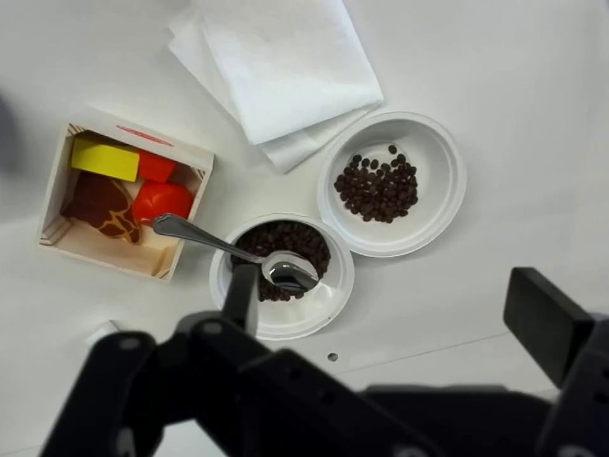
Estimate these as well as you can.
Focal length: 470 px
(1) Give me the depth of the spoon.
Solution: 51.9 cm
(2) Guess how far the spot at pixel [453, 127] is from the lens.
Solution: 51.3 cm
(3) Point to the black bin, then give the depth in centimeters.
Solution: not in frame
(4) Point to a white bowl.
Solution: [302, 320]
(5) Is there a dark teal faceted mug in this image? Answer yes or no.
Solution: no
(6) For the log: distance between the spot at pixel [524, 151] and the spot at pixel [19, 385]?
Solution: 66.4 cm
